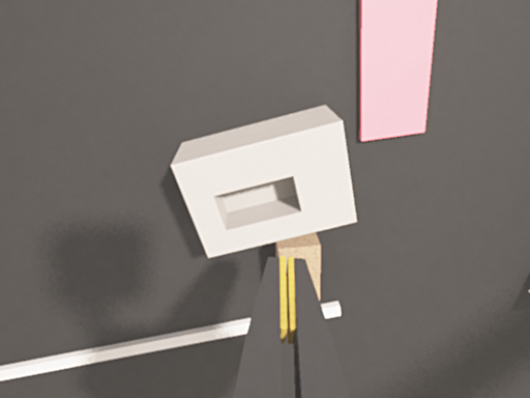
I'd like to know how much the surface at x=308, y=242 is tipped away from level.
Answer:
~88 degrees.
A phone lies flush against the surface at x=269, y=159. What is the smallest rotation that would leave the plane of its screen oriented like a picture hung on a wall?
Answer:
~90 degrees.
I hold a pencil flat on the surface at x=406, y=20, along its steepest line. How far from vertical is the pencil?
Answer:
~90 degrees.
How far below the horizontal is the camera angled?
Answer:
~63 degrees.
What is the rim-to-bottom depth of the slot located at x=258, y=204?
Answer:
~1.8 centimetres.
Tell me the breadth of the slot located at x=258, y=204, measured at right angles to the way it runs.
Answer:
~1.9 centimetres.
